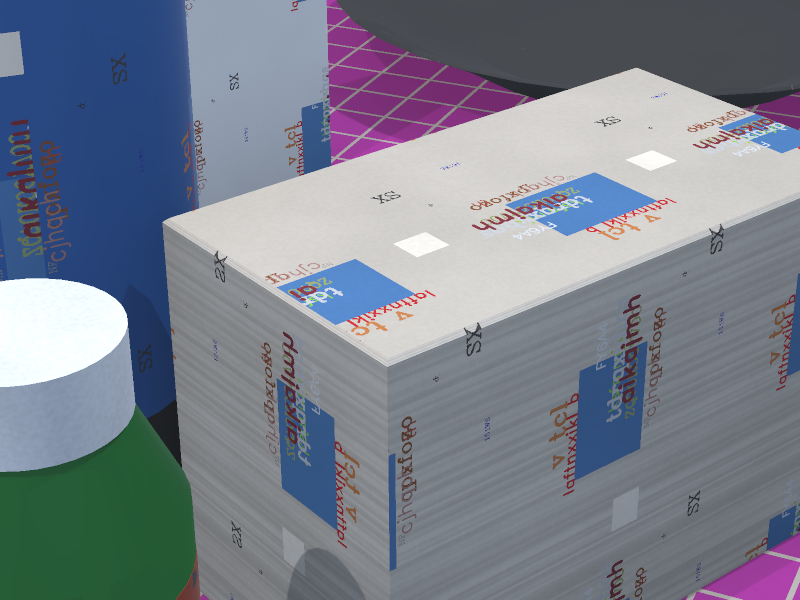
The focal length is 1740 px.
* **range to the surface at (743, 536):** 13.4 inches
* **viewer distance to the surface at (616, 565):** 12.5 inches
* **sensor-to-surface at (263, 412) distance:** 11.6 inches
